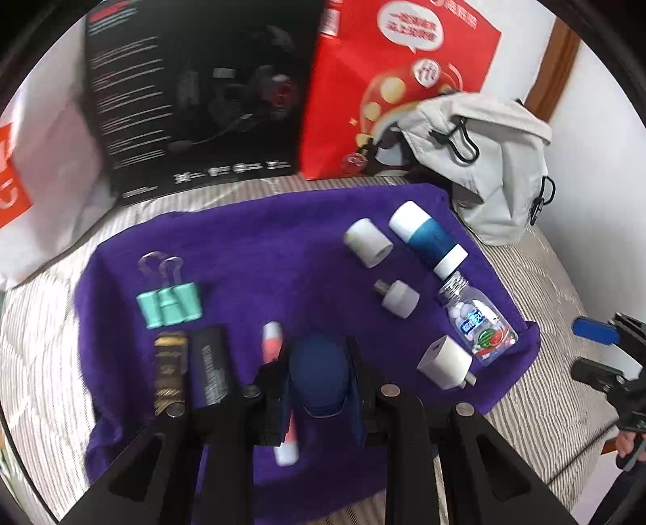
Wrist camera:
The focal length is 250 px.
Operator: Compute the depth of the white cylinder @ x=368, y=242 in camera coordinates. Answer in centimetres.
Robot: ~19.1cm
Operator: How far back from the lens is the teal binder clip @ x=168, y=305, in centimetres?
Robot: ~14.4cm
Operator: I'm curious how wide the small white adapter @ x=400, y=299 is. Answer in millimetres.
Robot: ~23mm
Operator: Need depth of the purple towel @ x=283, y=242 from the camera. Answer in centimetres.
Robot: ~20.2cm
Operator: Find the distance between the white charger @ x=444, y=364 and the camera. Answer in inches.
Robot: ~5.7in
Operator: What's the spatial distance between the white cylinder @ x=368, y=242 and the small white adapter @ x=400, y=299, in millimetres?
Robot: ~51mm
